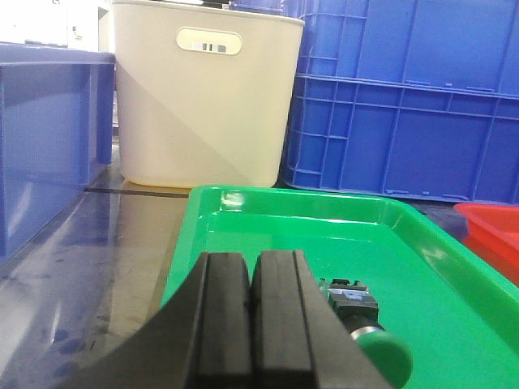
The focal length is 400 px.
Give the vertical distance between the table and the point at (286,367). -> About 0.124 metres
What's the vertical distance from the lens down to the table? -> About 0.172 metres
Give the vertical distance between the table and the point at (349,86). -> About 0.158 metres
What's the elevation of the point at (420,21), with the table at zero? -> About 0.249 metres
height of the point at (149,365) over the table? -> About 0.124 metres
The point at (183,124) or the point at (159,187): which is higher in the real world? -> The point at (183,124)
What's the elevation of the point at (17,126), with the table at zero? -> About 0.106 metres
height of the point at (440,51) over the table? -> About 0.214 metres
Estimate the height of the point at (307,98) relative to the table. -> About 0.136 metres
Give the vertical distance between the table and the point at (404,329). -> About 0.000 metres
